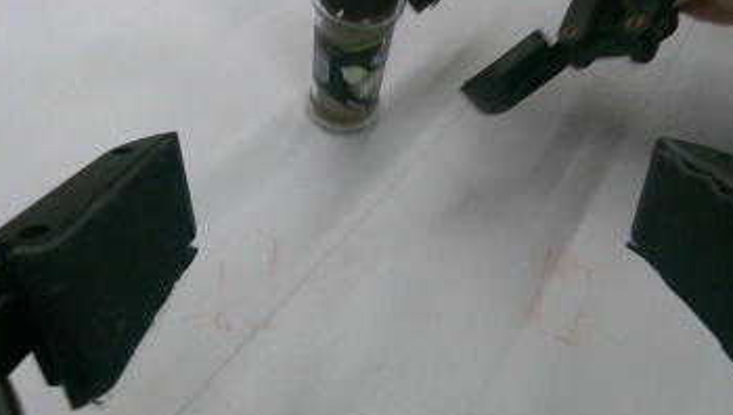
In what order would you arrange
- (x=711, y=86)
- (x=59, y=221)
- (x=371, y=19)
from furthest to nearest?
1. (x=711, y=86)
2. (x=371, y=19)
3. (x=59, y=221)

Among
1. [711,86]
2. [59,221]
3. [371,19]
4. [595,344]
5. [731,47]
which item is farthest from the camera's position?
[731,47]

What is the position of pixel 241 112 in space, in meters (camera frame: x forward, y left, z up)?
(0.256, 0.069, 0.054)

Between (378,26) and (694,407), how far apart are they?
0.227 meters

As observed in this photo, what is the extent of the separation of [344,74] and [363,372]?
0.137 metres

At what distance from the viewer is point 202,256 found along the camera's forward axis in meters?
0.212

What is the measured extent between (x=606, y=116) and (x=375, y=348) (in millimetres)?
217

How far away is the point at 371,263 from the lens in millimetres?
221

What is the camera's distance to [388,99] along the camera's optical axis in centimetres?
27.5

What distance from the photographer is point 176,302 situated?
20.1 cm

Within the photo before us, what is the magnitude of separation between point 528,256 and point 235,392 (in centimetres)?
15.3

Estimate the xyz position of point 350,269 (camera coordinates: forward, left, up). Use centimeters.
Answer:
(21.8, 0.7, -2.9)

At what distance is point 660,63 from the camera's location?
32.8cm

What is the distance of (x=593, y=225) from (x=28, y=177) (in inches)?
11.43

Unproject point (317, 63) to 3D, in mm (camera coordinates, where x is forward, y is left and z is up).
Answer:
(224, 24, 71)

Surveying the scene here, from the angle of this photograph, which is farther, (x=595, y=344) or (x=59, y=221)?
(x=595, y=344)

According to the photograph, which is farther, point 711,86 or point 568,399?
point 711,86

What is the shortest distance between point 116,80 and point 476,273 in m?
0.222

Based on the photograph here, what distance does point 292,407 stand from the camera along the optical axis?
18.6cm

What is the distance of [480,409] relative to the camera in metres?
0.194

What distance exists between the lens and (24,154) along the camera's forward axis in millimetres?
227

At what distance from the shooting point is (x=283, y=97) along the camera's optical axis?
26.5 centimetres
